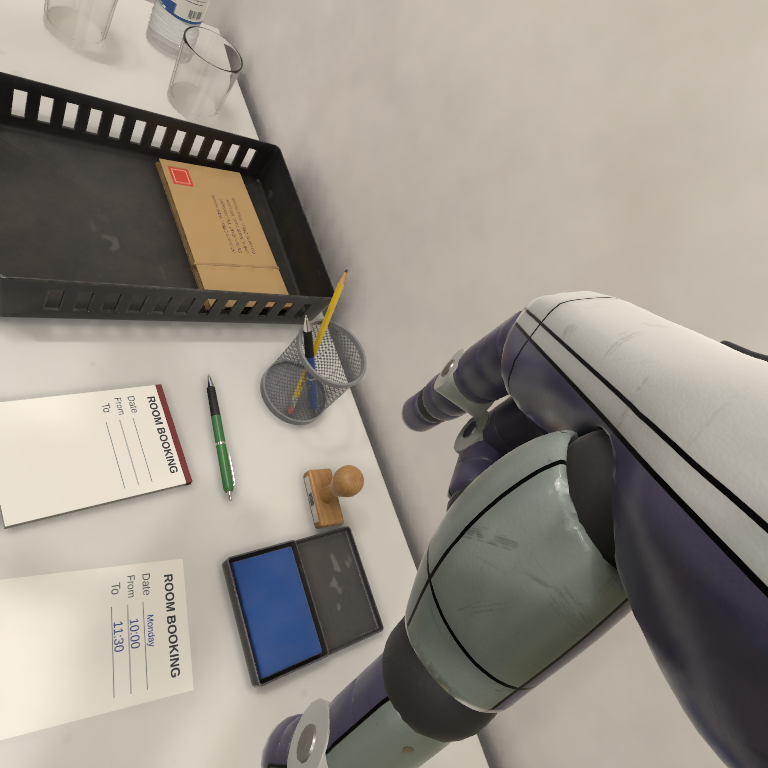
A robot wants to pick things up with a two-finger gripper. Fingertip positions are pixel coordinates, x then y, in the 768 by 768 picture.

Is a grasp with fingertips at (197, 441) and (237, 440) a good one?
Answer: Yes

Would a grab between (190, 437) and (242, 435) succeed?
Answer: Yes

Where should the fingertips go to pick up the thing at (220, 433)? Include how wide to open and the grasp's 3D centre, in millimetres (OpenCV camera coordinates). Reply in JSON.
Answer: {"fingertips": [[202, 437], [231, 436]], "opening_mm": 31, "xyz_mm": [-170, 54, 563]}

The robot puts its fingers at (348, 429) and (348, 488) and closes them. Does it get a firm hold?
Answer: No

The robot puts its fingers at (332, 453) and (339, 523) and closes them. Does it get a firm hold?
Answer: Yes

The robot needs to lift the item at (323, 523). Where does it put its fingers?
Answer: [[334, 454], [353, 520]]

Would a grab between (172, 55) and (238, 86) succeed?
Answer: Yes

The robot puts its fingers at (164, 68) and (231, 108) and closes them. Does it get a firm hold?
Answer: No

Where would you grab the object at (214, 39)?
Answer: [[173, 48], [238, 87]]

